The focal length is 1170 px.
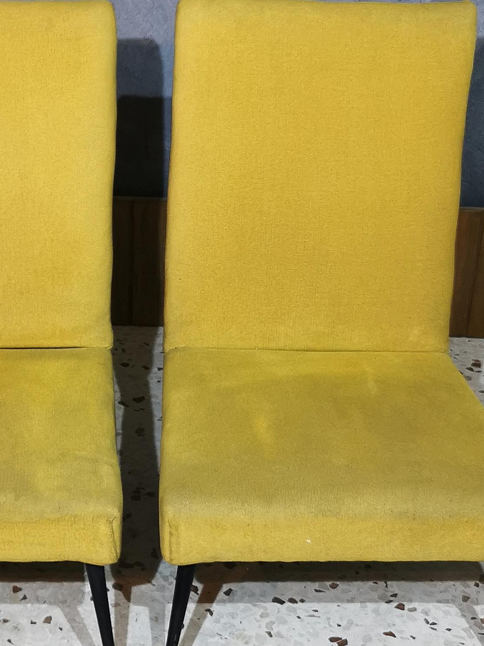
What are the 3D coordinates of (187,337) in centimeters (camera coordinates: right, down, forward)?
(-10, 3, 206)

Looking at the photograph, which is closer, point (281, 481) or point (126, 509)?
point (281, 481)

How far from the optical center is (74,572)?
1.99 m

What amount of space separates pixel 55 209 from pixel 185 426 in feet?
1.49

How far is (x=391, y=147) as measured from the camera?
1998mm

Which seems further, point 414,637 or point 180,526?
point 414,637

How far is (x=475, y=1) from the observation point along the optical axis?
8.70 ft

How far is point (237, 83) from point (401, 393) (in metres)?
0.58

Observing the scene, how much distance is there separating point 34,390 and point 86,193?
1.16 ft

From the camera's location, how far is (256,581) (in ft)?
6.65

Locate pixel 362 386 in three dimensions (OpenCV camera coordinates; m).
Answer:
(0.20, 0.11, 1.95)

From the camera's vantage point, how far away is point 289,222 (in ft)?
6.59

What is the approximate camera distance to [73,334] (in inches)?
79.9

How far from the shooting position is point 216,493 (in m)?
1.64

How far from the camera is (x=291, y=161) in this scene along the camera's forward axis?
78.1 inches

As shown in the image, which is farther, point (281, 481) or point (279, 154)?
point (279, 154)

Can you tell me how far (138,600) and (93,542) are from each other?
362 mm

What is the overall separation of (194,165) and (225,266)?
0.59 ft

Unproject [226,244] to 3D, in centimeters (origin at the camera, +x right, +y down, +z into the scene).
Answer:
(-3, -13, 201)

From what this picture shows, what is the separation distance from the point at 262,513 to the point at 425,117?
0.76 metres

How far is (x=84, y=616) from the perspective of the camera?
1898 millimetres
